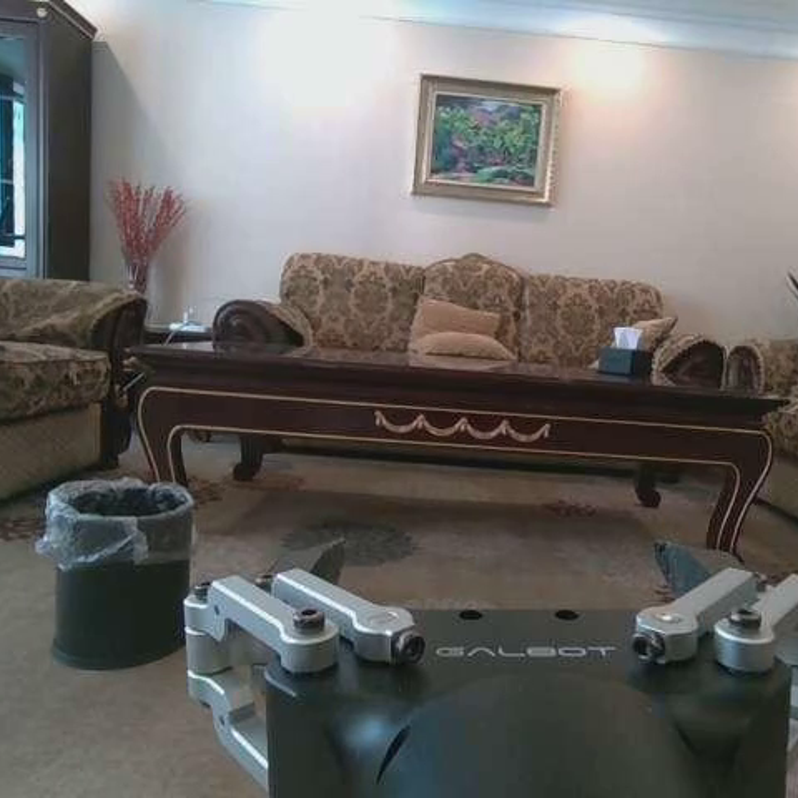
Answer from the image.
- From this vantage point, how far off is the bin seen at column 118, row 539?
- Approximately 108 cm.
